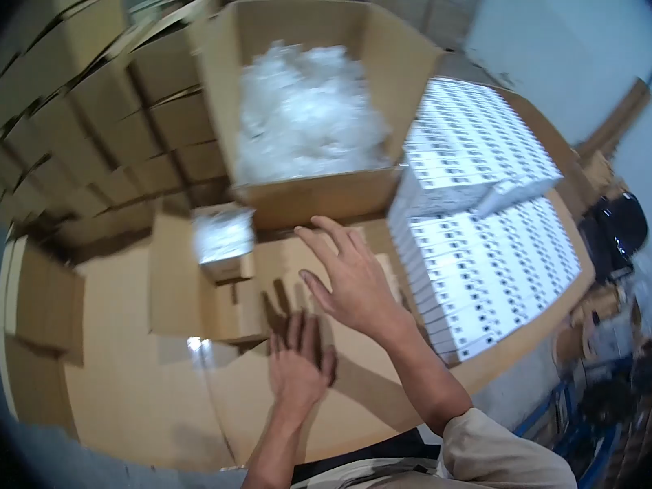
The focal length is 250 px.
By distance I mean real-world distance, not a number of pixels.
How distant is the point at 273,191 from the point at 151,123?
225 mm

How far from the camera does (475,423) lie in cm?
23.7

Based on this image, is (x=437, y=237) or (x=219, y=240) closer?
(x=219, y=240)

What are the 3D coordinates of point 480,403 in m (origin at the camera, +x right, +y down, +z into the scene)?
(0.845, 0.915, 0.994)

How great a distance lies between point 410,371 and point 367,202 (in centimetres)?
31.4

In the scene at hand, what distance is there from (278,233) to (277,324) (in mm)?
169

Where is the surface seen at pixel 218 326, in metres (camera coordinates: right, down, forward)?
(-0.190, 0.146, 0.396)

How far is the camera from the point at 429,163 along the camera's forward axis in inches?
15.45

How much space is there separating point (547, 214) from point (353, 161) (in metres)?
0.568

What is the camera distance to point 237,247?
1.217 ft

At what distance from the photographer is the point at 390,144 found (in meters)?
0.418

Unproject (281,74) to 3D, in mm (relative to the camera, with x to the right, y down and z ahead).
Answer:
(-84, -303, 368)

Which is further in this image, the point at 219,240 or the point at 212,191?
the point at 212,191

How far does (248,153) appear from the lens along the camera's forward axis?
1.211 feet

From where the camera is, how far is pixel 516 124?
510 millimetres

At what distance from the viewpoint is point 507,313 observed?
36.6cm

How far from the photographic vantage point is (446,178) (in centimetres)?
38.1

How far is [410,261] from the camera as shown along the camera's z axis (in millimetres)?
465

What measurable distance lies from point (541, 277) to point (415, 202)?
1.169ft

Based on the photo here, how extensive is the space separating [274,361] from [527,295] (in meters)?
0.503
